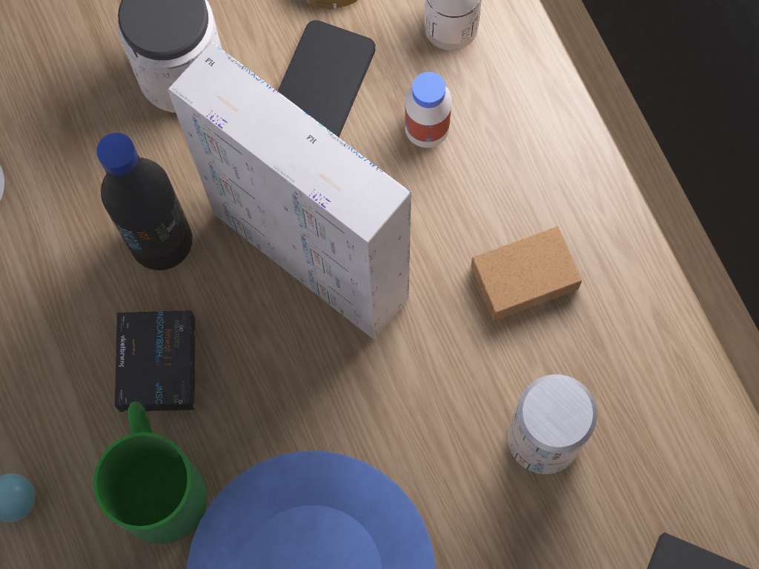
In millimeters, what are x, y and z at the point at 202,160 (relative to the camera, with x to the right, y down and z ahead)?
(-148, -104, 1235)

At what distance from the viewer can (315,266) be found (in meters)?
1.272

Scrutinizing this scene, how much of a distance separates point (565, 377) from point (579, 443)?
2.22 inches

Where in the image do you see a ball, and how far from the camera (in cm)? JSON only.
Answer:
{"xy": [15, 497], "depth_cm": 128.3}

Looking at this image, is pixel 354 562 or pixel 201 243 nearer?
pixel 354 562

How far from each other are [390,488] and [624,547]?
0.700ft

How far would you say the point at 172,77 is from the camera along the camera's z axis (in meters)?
1.340

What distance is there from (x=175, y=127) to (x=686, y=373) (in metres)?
0.537

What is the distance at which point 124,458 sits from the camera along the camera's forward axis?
128.1 cm

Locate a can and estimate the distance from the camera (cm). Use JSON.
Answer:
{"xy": [551, 424], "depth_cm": 121.2}

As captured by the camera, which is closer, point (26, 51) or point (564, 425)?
point (564, 425)

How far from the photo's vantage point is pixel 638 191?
1.397 m

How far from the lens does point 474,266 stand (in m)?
1.358

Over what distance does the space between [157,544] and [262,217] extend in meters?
0.310

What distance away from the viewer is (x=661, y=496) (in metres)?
1.316

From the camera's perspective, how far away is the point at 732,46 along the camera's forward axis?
169.0 cm

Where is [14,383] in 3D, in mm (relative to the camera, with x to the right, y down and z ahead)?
(-336, 91, 1353)

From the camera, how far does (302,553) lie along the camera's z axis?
4.272ft
